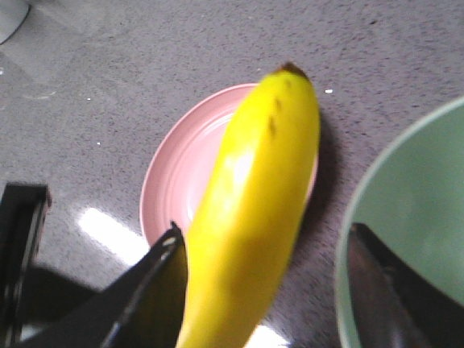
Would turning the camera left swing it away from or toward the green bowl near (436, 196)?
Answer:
Away from
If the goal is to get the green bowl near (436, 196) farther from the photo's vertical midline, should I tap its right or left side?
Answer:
Left
